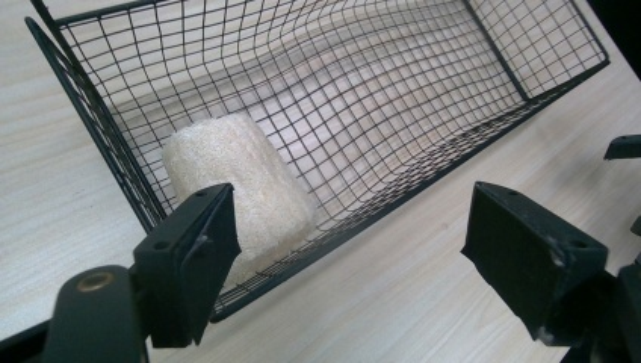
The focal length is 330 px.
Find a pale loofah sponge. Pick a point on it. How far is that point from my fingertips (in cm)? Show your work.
Where the fingertips would meet: pixel (348, 203), depth ≈ 11.4 cm
Pale loofah sponge: pixel (219, 152), depth ≈ 16.4 cm
Forward = object depth − fingertip depth = 16.4 − 11.4 = 5.0 cm
Right of the fingertips ≈ -6.0 cm
Down from the fingertips ≈ -2.2 cm
Distance = √(forward² + right² + down²) = √(5.0² + (-6.0)² + (-2.2)²) = 8.1 cm
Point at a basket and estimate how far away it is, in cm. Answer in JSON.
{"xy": [381, 86], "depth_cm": 28.6}
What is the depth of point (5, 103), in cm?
19.1
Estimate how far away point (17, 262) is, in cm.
17.5
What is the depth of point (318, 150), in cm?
25.1
